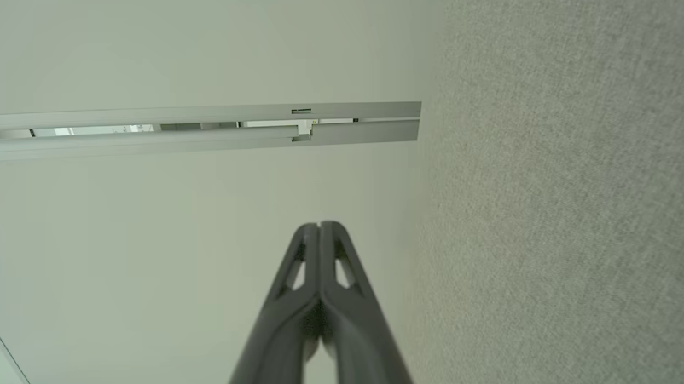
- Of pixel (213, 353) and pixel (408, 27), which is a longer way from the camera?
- Seen from the camera, of pixel (213, 353) and pixel (408, 27) the further one is pixel (213, 353).
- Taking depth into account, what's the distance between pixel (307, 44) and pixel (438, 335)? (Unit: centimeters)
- Between pixel (307, 44) and pixel (438, 335), the distance is 50.2 centimeters.
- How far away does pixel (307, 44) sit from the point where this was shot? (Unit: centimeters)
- Pixel (307, 44) has a depth from the camera of 69.1 centimeters.
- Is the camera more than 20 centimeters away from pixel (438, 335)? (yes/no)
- Yes.
